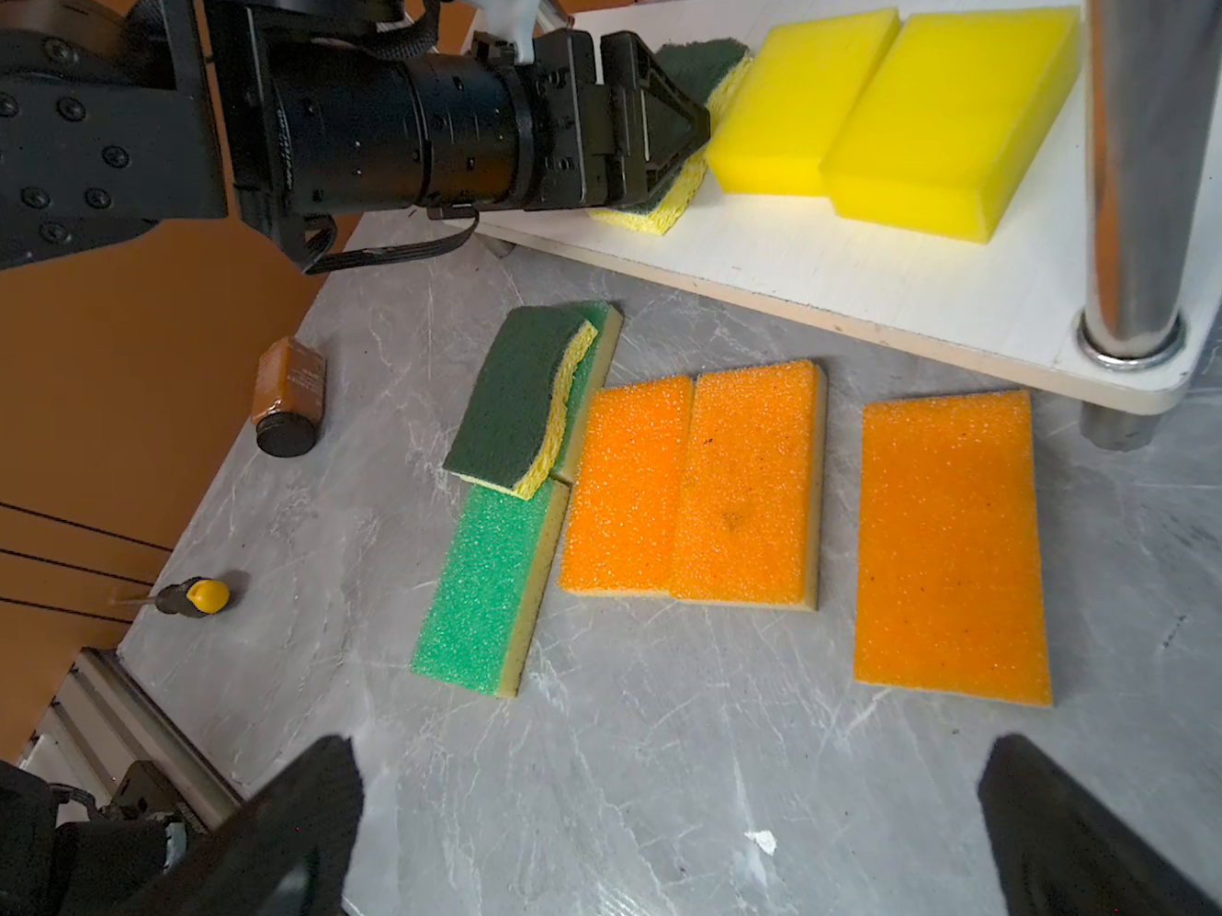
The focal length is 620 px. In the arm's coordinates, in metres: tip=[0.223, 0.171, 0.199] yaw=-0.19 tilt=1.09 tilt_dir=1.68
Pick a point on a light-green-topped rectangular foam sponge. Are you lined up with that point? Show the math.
Light-green-topped rectangular foam sponge: at (475, 636)
Going straight down, the gripper lands at: (911, 791)
Error right in the image ≈ -0.221 m
Error up in the image ≈ 0.075 m
Image right, in the arm's axes = (cos(yaw), sin(yaw)) = (cos(-0.19), sin(-0.19)) = (0.982, -0.189)
Image up, in the arm's axes = (-sin(yaw), cos(yaw)) = (0.189, 0.982)
Move = error right · image right + error up · image up = -0.221 · (0.982, -0.189) + 0.075 · (0.189, 0.982) = (-0.203, 0.115) m
Target = tip + move = (0.223, 0.171) + (-0.203, 0.115) = (0.020, 0.286) m
Length of the move = √((-0.203)² + 0.115²) = 0.233 m
Lined up (within 0.02 m)? 0.233 ≥ 0.02, so no
